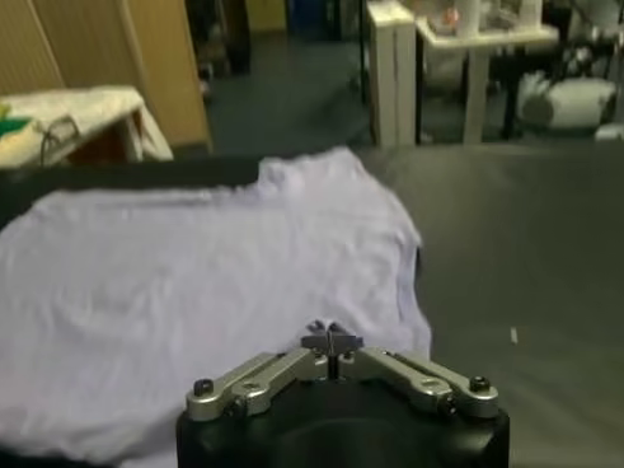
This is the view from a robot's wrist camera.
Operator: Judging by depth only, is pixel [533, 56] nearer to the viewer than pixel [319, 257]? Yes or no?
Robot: no
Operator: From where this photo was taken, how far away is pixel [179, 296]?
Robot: approx. 423 mm
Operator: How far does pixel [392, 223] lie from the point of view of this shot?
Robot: approx. 494 mm
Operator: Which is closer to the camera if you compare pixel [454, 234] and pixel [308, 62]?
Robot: pixel [454, 234]
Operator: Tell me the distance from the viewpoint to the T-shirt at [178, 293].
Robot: approx. 429 mm
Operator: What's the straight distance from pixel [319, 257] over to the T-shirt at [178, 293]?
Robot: approx. 153 mm
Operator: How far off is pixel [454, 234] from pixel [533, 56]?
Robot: approx. 3148 mm
